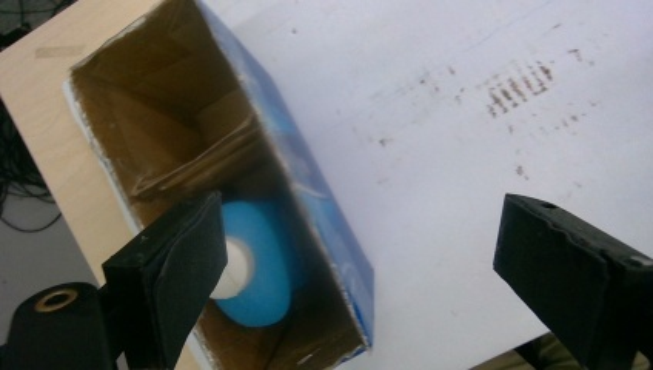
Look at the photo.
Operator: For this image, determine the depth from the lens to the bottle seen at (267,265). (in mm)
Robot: I'd say 202 mm.
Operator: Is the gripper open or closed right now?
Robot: It's open.
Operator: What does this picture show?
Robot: It shows a black gripper over a table where an open cardboard box holds a blue item with a white cap.
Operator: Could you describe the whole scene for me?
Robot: An open cardboard box with a blue outside sits on a table, with a blue object with a white cap inside it. Beside the box is a white surface with brown smudges, and two black gripper fingers reach in from the left and right. Some dark cables are visible beyond the table at the left.
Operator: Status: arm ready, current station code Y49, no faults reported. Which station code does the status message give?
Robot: Y49
